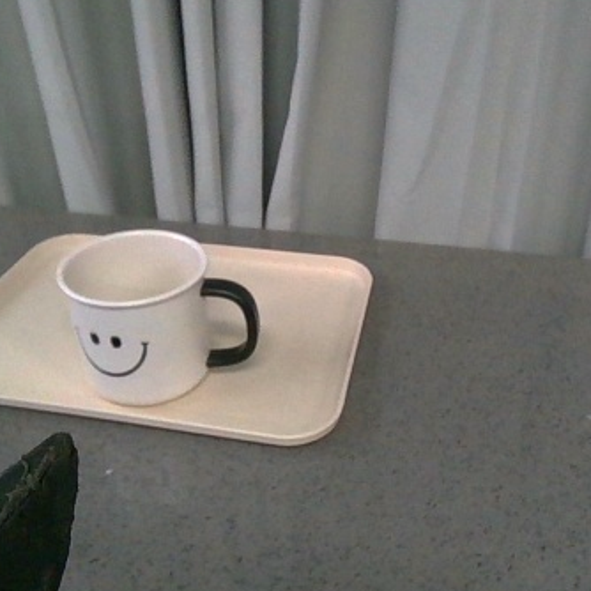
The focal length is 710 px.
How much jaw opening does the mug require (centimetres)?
10.8 cm
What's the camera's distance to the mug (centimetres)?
49.5 cm
